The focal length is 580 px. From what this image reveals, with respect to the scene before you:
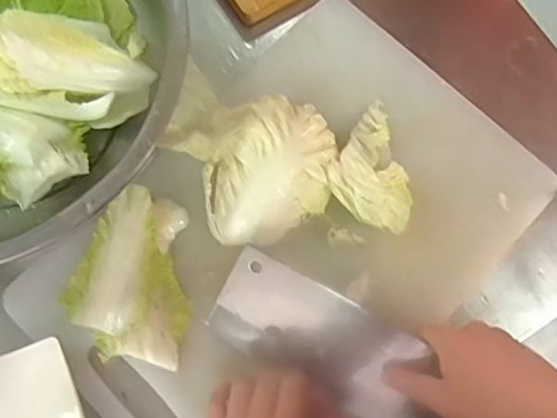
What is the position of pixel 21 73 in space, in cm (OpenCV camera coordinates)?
(-22.7, -12.0, 51.2)

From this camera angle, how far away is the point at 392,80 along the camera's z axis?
599 mm

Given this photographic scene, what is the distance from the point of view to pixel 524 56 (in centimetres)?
63.0

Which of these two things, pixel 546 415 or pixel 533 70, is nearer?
pixel 546 415

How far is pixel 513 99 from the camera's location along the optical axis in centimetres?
61.0

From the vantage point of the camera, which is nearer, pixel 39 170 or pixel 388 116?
pixel 39 170

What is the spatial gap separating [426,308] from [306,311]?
0.121 m

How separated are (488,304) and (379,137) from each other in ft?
0.637

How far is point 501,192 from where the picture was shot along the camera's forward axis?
577 millimetres

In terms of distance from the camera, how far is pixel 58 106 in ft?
1.798

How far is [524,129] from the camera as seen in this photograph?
0.605 m

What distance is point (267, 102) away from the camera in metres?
0.548

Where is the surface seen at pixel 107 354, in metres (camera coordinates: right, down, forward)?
(-0.157, 0.134, 0.532)

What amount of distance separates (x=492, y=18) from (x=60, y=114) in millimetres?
473

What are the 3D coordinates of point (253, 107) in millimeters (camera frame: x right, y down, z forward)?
(-24, -94, 539)

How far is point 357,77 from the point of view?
60.5 centimetres

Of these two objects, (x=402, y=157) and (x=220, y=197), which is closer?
(x=220, y=197)

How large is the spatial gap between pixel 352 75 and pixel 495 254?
232 mm

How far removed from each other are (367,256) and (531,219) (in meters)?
0.171

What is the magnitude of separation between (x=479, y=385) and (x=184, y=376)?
0.257 metres

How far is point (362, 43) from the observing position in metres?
0.606

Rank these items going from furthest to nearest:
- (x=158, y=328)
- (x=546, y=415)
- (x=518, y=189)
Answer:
(x=518, y=189) > (x=158, y=328) > (x=546, y=415)

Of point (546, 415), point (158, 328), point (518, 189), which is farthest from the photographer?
point (518, 189)
